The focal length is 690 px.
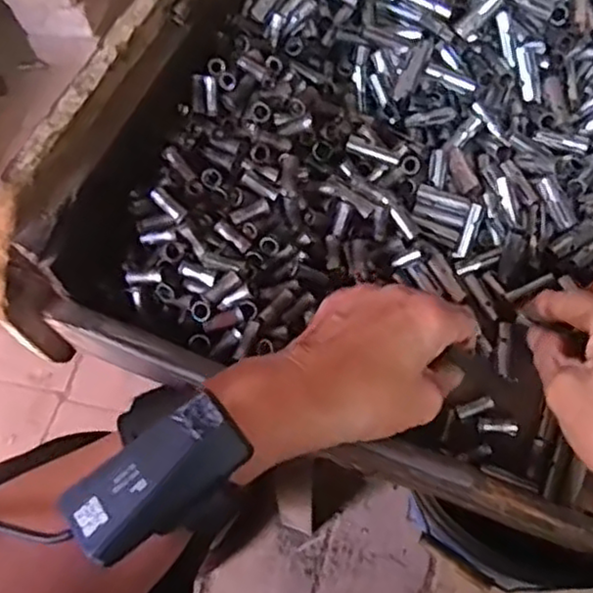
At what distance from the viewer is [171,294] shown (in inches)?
17.07

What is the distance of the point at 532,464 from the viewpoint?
40.7 centimetres

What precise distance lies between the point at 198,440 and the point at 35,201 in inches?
7.40

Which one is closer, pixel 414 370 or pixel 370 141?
pixel 414 370

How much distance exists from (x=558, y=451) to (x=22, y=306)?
1.073 feet

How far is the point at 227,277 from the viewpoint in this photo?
0.42 meters

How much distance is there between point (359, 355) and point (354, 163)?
0.616ft

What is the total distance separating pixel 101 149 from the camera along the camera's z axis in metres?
0.40

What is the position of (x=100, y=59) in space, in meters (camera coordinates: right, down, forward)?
(-0.108, -0.133, 0.402)

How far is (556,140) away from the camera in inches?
18.72

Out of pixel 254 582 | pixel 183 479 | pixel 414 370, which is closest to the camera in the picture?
pixel 183 479

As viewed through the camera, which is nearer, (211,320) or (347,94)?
(211,320)

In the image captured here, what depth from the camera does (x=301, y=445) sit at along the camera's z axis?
323 millimetres

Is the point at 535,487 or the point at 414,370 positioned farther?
the point at 535,487

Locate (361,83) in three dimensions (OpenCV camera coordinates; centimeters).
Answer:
(4.8, -15.3, 49.5)

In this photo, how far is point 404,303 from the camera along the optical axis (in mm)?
346

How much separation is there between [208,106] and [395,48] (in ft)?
0.49

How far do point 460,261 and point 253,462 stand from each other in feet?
0.74

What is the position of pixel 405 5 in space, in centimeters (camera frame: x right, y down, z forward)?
(8.2, -21.4, 50.4)

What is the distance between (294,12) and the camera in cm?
47.5

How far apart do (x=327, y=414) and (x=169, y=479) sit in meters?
0.09

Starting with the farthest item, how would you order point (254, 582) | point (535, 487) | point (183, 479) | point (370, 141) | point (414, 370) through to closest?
point (254, 582), point (370, 141), point (535, 487), point (414, 370), point (183, 479)

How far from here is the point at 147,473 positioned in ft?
0.86
